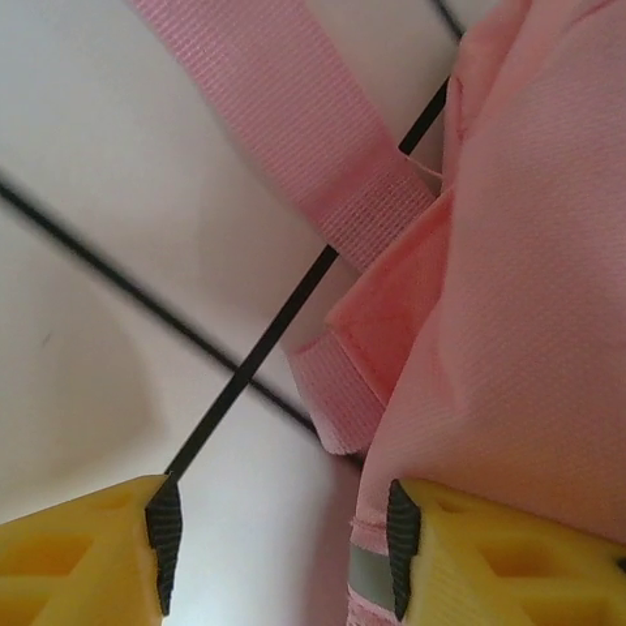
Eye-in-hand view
Input: how far left-right is the woven pink strap @ [318, 144] relative to the hand
Output: right by 0.3 in
Input: Does the hand have to go higher or lower in its camera image to point at the woven pink strap @ [318, 144]?
Output: up
Input: What's the approach-axis offset to the woven pink strap @ [318, 144] from the fingertips?
Output: approximately 2.0 in
